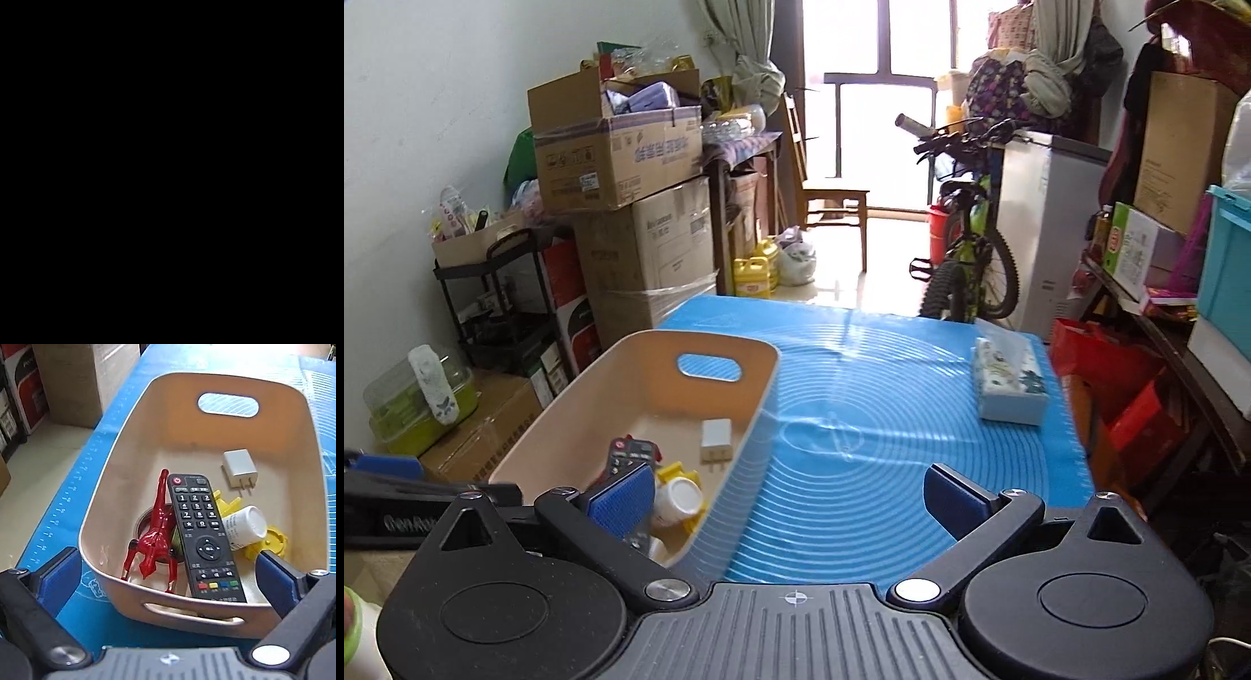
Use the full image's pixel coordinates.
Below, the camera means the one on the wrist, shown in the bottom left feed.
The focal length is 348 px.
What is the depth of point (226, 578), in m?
0.307
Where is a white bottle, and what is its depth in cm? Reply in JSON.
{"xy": [244, 523], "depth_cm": 33.7}
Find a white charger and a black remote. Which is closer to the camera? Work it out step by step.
White charger: at (238, 465), depth ~ 45.0 cm
Black remote: at (202, 534), depth ~ 33.7 cm
Comparison: 33.7 < 45.0
Closer: black remote
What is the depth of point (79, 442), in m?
1.240
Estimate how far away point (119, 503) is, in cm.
37.2
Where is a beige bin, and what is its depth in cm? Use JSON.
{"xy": [317, 465], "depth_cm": 32.8}
